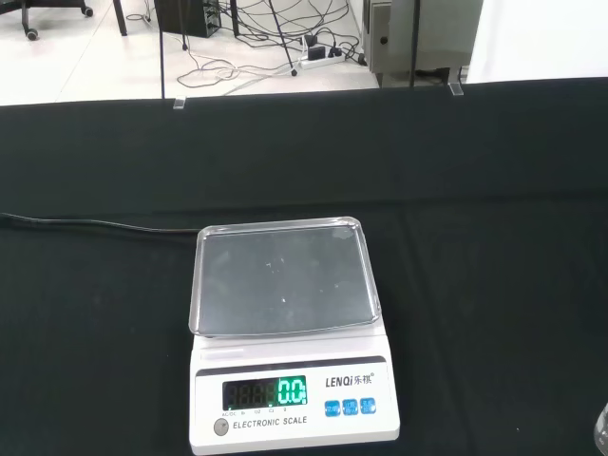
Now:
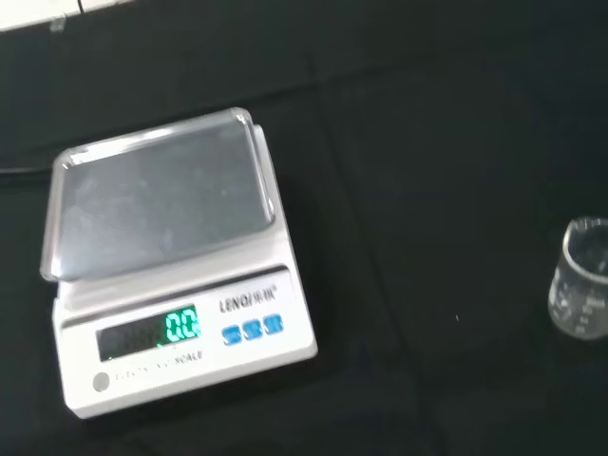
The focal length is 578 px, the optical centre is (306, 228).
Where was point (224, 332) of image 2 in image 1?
[327, 404]
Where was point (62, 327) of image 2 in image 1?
[196, 374]
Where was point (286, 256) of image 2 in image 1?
[384, 350]
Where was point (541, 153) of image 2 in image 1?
[596, 300]
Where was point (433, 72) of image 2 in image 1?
[506, 210]
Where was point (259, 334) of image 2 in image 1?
[355, 412]
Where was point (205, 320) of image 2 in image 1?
[312, 391]
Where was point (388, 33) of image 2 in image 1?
[467, 168]
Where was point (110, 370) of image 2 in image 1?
[230, 419]
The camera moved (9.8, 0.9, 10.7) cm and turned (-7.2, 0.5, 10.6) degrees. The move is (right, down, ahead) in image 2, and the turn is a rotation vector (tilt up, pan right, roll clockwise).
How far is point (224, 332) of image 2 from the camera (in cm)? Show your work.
Match in image 1: (327, 404)
Lens distortion: small
Corrected for the turn = (327, 404) rotated by (7.2, -0.5, -10.6) degrees = (346, 321)
Disparity in x = 346 - 224 = 122 px
Pixels from centre = 346 - 306 = 40 px
Depth = (focal length * move right - pixels from centre * move ahead) / disparity = (578 * 9.8 - 40 * 10.7) / 122 = (5664.4 - 428) / 122 = 5236.4 / 122 = 42.9 cm
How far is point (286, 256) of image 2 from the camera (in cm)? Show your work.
Match in image 1: (384, 350)
Lens distortion: small
Corrected for the turn = (384, 350) rotated by (7.2, -0.5, -10.6) degrees = (392, 260)
Disparity in x = 392 - 286 = 106 px
Pixels from centre = 392 - 306 = 86 px
Depth = (focal length * move right - pixels from centre * move ahead) / disparity = (578 * 9.8 - 86 * 10.7) / 106 = (5664.4 - 920.2) / 106 = 4744.2 / 106 = 44.8 cm
